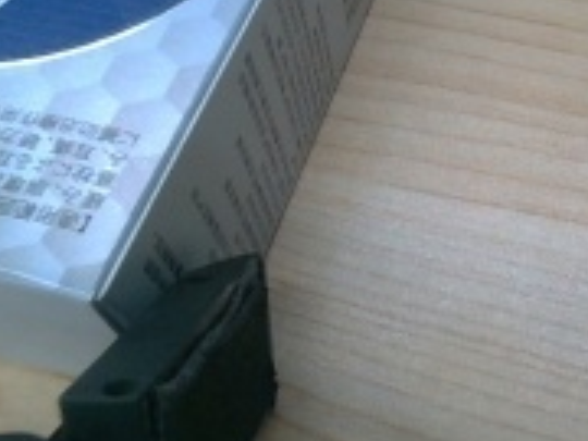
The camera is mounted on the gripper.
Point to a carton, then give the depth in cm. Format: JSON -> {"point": [8, 66], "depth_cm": 11}
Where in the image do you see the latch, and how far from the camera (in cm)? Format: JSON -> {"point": null, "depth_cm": null}
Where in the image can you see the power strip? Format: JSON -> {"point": null}
